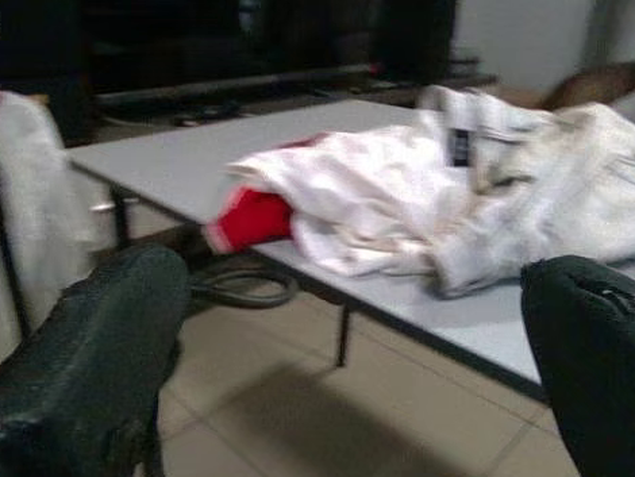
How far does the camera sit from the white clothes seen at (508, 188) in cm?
45.9 cm
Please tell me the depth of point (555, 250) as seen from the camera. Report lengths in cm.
45.0 cm
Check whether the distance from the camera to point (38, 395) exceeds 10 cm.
Nope
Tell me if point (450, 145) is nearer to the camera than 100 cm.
Yep
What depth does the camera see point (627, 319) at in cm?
7.3 cm
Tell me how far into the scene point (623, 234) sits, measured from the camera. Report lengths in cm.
47.7 cm
